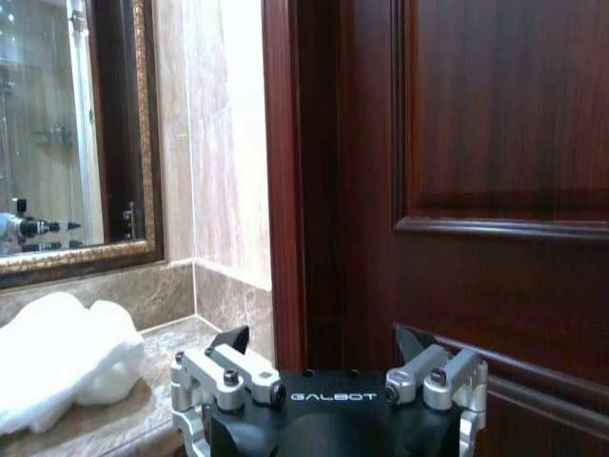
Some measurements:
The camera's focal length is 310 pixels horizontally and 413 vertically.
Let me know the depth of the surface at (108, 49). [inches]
I'd estimate 64.5 in.
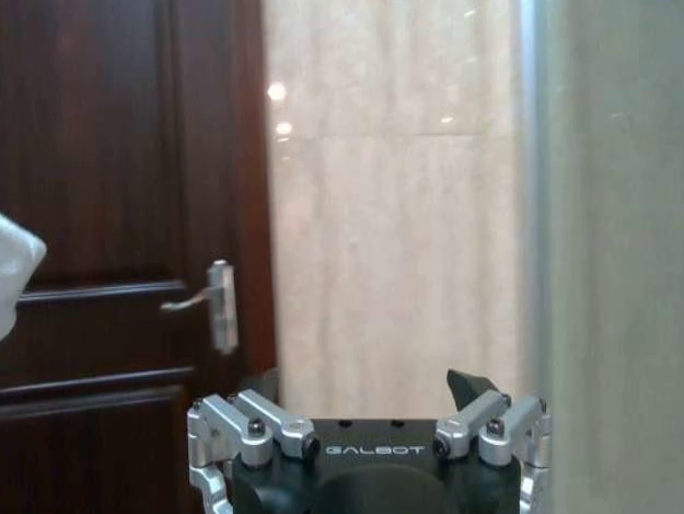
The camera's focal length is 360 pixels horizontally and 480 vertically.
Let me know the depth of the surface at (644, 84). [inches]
I'd estimate 27.9 in.
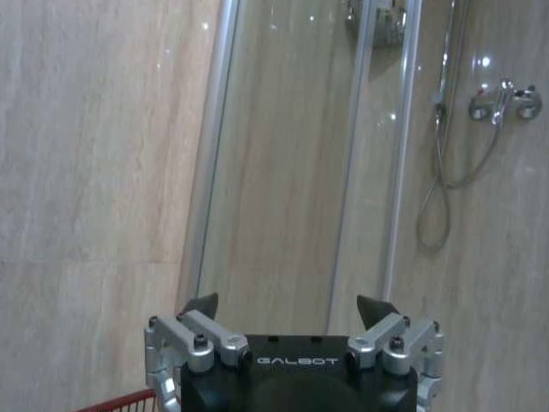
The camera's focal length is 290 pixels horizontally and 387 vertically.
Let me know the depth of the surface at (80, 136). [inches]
I'd estimate 20.6 in.
